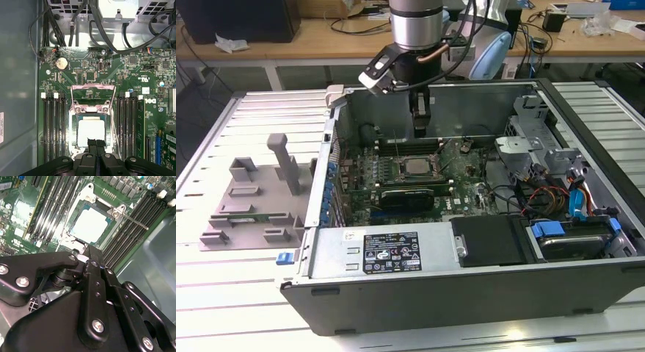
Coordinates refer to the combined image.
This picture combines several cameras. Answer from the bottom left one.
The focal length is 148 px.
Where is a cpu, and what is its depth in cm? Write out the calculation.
Position in the image: (90, 225)
Endpoints: (82, 239), (98, 212)
Size in pixels = √((98 - 82)² + (239 - 212)²) = 31 px
Physical size ≈ 4.9 cm
Distance = focal length · physical size / size in pixels = 148 · 4.9 / 31 = 23.4 cm
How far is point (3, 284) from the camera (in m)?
0.07
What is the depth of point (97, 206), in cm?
21.4
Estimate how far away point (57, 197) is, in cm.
21.1
